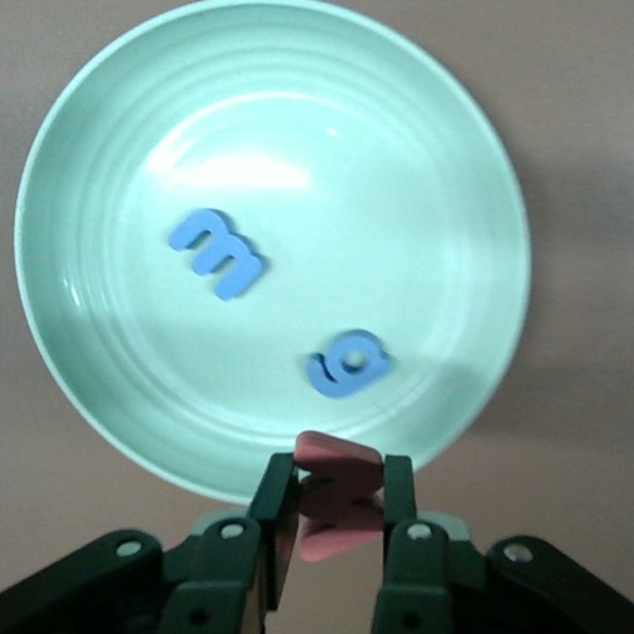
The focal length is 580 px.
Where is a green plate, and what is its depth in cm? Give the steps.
Pixel: (284, 115)
Edges: (21, 291), (518, 193)
Size in the image = √((518 - 21)² + (291 - 193)²) = 507 px
Actual size ≈ 19.7 cm
Depth = focal length × actual size / size in the image = 580 × 19.7 / 507 = 22.5 cm
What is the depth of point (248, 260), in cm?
23.8
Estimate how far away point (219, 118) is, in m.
0.231
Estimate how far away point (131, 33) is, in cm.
20.5
